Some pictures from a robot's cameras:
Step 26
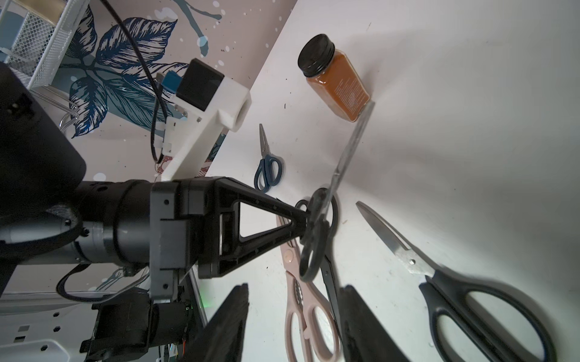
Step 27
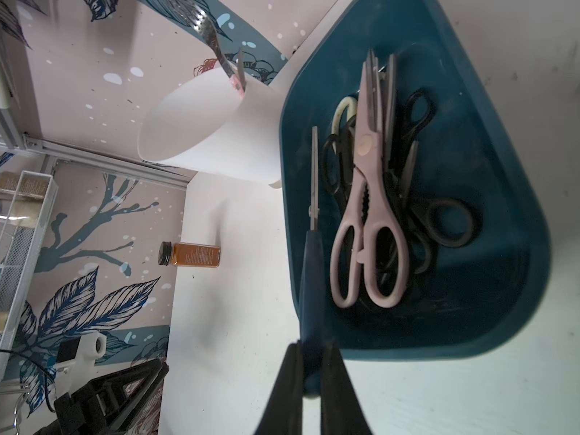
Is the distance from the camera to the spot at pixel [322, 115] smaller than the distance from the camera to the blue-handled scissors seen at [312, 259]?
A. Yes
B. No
B
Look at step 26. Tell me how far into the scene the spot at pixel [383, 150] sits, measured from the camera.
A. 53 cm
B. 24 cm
B
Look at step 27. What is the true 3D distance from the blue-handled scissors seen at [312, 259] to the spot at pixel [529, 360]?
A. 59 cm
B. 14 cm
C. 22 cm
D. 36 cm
B
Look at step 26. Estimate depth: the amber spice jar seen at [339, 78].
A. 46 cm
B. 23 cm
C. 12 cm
B
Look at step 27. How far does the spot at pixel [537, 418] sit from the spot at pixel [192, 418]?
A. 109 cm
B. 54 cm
B
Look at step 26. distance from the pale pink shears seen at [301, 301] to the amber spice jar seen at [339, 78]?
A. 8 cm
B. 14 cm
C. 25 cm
C
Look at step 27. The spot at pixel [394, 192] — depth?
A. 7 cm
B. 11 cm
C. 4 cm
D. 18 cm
D
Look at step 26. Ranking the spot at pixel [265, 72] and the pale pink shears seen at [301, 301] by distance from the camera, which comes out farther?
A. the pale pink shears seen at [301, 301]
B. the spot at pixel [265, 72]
B
